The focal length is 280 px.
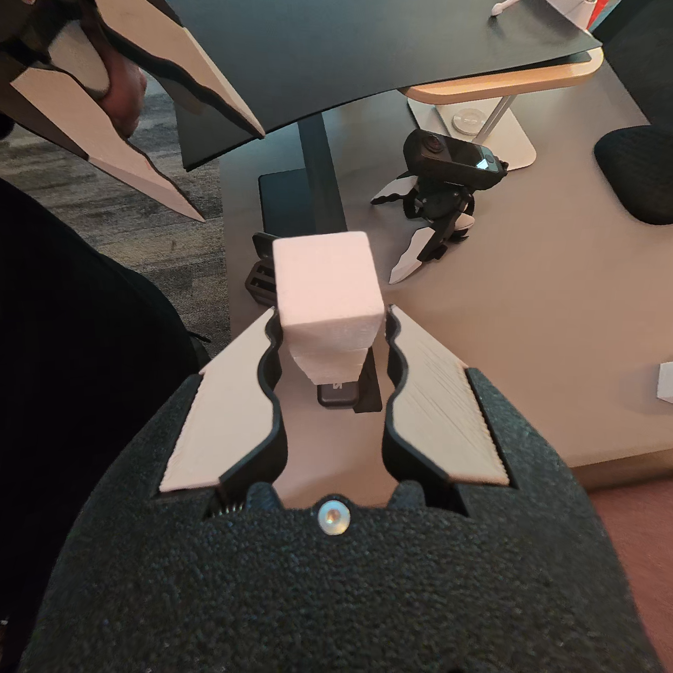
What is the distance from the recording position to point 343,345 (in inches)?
6.38

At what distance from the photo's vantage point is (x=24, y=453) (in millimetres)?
201

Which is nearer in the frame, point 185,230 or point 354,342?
point 354,342

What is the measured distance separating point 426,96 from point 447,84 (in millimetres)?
24

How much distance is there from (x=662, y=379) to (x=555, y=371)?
0.128 m

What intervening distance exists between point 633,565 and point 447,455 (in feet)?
0.840

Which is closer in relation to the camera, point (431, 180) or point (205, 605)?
point (205, 605)

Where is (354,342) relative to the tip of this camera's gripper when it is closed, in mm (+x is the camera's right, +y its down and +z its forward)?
(11, 17, 6)

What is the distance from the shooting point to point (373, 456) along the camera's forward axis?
1.149 ft

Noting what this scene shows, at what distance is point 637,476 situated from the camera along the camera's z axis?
0.360 m

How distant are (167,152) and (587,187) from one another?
189.3 centimetres

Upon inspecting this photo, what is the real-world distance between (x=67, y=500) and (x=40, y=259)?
0.195 metres

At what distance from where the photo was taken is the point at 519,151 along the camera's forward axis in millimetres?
483

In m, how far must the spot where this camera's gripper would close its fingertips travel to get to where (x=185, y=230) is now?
1.546

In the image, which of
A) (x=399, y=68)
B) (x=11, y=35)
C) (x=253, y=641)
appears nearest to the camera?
(x=253, y=641)

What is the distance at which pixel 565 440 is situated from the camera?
0.349 metres

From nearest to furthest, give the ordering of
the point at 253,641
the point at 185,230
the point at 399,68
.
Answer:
the point at 253,641
the point at 399,68
the point at 185,230

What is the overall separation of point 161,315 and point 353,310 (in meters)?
0.330

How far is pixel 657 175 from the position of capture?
43.9cm

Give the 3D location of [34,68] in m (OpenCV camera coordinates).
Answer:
(-0.155, -0.137, 0.144)

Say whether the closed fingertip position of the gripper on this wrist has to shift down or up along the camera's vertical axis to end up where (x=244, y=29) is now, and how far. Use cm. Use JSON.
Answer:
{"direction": "up", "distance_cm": 33.3}

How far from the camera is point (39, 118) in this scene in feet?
0.489

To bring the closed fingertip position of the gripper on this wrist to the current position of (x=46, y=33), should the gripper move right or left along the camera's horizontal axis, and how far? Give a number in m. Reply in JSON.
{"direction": "left", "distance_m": 0.154}

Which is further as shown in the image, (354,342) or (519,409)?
(519,409)

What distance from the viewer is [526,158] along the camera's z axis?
0.478 m

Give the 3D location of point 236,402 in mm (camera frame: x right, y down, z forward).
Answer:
(-28, 19, 80)

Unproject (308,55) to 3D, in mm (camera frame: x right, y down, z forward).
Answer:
(-29, -292, 294)
